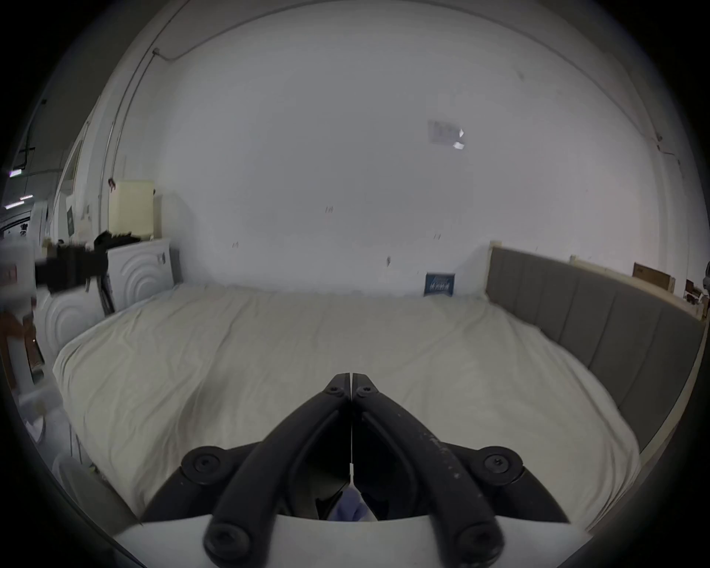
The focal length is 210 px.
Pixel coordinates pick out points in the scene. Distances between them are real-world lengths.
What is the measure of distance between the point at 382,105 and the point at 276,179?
789 millimetres

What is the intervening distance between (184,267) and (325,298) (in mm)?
1288

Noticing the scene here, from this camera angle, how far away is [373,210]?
111.2 centimetres

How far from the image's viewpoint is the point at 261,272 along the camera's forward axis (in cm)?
126.1

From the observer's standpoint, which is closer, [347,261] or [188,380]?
[188,380]

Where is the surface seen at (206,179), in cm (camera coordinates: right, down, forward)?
(-106.6, -75.5, 113.1)

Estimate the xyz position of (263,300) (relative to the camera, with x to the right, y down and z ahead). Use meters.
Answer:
(-0.446, 0.079, 0.955)

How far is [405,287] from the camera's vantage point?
120.0cm

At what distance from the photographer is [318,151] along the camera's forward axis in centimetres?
104.5

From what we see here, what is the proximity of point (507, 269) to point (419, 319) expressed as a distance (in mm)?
523

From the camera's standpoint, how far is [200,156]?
3.563 ft

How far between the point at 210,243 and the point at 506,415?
1741 millimetres

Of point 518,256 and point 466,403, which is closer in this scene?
point 466,403

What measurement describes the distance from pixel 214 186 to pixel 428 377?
162.2 cm

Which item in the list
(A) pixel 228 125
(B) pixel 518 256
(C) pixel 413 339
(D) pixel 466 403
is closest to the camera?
(D) pixel 466 403

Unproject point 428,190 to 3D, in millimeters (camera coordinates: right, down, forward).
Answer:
(405, -526, 1052)

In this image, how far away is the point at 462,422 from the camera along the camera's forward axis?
321mm

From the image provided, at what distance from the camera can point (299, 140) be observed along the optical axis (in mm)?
1034

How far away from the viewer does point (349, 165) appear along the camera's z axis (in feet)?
3.46

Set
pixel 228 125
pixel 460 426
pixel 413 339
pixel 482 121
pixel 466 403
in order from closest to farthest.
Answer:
pixel 460 426 → pixel 466 403 → pixel 413 339 → pixel 482 121 → pixel 228 125

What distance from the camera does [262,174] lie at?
1102 mm

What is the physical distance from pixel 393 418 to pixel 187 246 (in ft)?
5.99

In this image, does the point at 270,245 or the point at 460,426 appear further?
the point at 270,245
